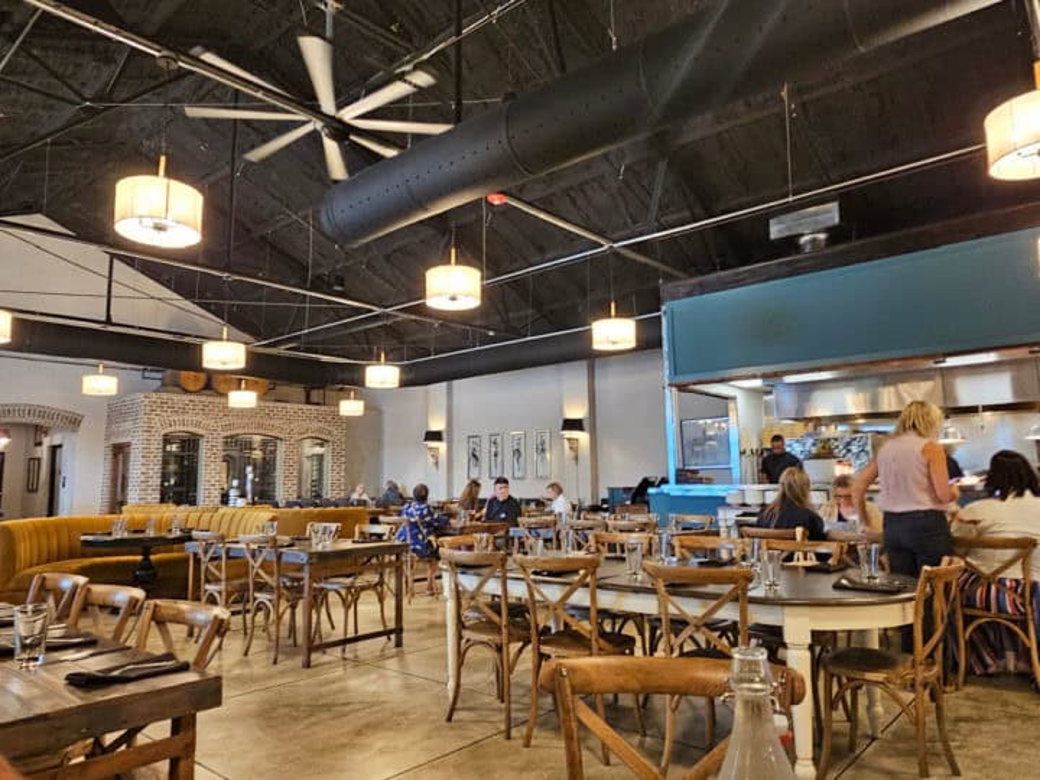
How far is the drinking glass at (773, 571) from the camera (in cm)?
319.5
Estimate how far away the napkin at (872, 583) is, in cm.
306.1
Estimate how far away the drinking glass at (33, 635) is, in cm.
198.2
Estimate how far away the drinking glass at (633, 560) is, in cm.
379.7
